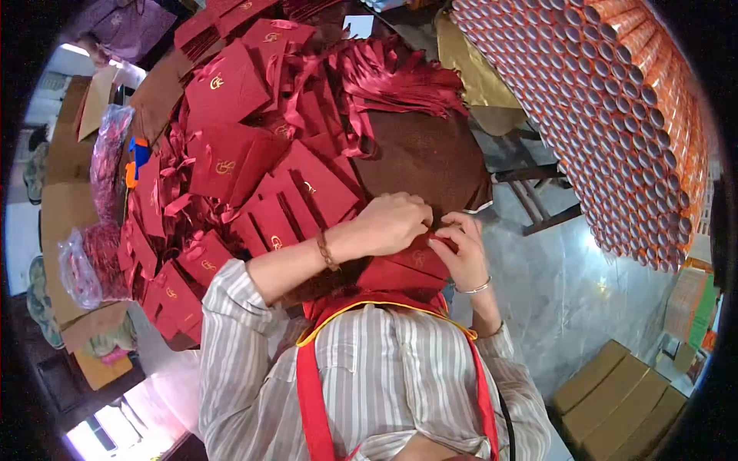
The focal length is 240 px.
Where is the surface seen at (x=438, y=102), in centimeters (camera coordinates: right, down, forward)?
(12.2, -23.1, 35.6)

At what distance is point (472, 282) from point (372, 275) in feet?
0.52

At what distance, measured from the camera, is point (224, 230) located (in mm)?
390

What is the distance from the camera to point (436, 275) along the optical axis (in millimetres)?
380

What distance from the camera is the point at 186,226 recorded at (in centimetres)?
36.8

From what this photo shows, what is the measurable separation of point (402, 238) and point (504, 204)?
0.77m

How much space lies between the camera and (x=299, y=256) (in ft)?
0.82

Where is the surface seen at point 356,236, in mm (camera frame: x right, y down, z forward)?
(-14, 3, 256)

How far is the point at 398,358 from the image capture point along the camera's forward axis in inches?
7.61

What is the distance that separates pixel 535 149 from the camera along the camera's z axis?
0.83 meters

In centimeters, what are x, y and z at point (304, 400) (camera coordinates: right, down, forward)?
(-5.6, 14.2, 15.9)

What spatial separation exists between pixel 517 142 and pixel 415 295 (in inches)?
36.11

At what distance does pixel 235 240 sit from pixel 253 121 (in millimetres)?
226

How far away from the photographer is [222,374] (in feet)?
0.54

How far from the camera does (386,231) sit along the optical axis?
263 millimetres

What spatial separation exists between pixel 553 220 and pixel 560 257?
1.166 ft

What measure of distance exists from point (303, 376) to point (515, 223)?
0.95m

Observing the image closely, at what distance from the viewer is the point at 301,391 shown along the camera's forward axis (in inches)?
6.62
